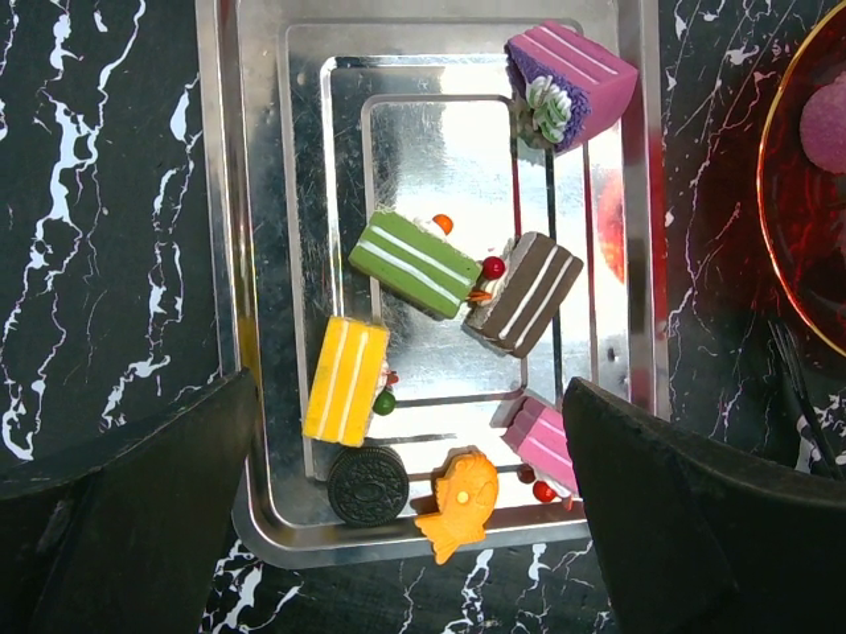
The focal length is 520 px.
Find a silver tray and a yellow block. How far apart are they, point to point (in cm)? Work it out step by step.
Silver tray: pixel (345, 108), depth ~ 29.0 cm
Yellow block: pixel (353, 349), depth ~ 26.3 cm
Gap across the image ~ 13.4 cm
Depth gap = 29.0 - 26.3 = 2.7 cm
Total distance = sqrt(gap across the image**2 + depth gap**2) = sqrt(13.4**2 + 2.7**2) = 13.7 cm
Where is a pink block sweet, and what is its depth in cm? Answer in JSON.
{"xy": [536, 436], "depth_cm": 28.0}
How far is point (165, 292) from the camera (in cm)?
28.6
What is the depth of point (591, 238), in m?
0.308
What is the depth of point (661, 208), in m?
0.302
